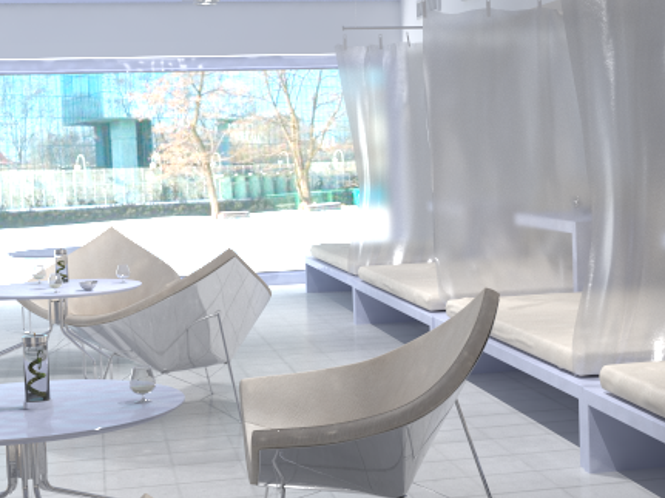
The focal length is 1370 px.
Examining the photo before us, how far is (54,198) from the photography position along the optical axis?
1330 centimetres

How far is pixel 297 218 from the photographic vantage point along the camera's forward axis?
13.7m

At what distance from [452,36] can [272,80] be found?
6.81 meters

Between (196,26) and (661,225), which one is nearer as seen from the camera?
(661,225)

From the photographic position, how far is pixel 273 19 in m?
11.8

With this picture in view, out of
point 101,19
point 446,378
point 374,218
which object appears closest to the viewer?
point 446,378

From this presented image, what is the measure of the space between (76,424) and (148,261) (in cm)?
477

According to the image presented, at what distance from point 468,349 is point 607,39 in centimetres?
155

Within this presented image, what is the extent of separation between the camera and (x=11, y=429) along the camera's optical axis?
329cm

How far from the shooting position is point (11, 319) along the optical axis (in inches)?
402

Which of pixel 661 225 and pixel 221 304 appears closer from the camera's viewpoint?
pixel 661 225

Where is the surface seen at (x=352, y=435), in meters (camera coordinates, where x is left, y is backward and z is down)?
(-0.05, -3.45, 0.47)

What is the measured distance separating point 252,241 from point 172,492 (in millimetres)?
8891

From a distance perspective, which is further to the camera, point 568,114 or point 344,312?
point 344,312

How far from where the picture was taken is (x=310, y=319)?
374 inches

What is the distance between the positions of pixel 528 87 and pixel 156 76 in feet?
22.9

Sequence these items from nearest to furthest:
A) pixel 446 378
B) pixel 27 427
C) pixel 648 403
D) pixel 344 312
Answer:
pixel 27 427, pixel 446 378, pixel 648 403, pixel 344 312

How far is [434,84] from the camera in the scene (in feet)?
22.6

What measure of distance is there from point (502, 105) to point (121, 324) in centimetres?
232

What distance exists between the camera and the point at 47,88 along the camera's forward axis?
43.4ft

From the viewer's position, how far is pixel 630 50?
15.7 ft

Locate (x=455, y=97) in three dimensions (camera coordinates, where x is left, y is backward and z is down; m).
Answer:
(-0.63, -6.92, -0.77)

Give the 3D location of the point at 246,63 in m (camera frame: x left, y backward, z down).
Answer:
(0.74, -11.89, -1.60)
